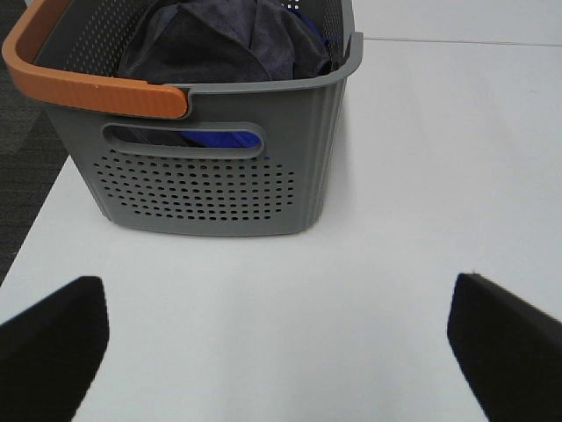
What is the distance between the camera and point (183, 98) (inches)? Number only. 11.2
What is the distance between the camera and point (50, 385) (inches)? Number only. 3.6
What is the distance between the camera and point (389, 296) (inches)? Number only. 15.7
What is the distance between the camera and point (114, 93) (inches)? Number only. 11.2
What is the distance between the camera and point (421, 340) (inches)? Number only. 14.6
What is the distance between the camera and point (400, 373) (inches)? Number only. 13.9
